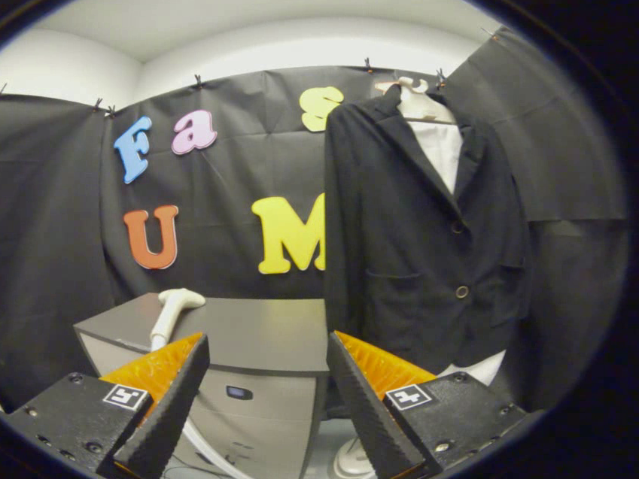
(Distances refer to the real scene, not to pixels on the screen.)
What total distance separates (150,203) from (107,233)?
0.306 m

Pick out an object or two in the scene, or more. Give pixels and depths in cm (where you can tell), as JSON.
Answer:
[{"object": "grey table", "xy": [266, 332], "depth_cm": 39.5}, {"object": "pale hanger", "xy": [413, 92]}]

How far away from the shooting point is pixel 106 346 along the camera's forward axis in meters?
0.271

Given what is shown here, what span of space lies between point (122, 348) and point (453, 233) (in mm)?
618

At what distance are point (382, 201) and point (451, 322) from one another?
278mm

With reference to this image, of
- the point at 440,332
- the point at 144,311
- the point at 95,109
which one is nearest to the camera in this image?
the point at 440,332

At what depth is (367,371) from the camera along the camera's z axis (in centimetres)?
9.9

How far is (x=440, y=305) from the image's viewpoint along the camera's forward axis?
37.3 centimetres

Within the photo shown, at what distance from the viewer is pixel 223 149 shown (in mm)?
816

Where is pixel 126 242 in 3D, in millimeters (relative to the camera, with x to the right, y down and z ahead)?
(-855, 12, 832)

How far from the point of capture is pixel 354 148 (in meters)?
0.413

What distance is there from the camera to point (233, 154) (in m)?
0.818

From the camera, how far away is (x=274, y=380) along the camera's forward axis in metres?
0.272

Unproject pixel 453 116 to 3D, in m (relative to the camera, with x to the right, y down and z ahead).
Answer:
(0.306, -0.296, 0.391)

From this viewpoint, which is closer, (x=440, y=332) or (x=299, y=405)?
(x=299, y=405)

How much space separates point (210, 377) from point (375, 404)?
0.314 metres

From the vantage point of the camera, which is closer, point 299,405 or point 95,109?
point 299,405

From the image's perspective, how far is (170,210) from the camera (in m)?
0.828
